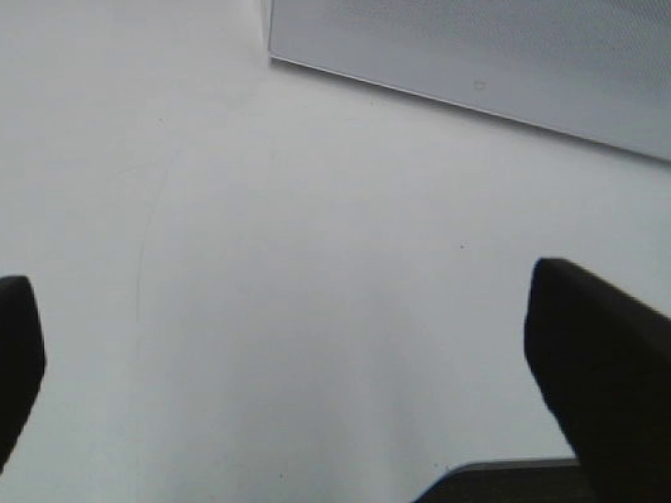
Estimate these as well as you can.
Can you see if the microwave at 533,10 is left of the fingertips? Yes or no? no
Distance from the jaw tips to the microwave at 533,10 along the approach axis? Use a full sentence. Ignoring sideways offset, the microwave at 533,10 is ahead of the fingertips along the gripper's pointing direction by 32.3cm.
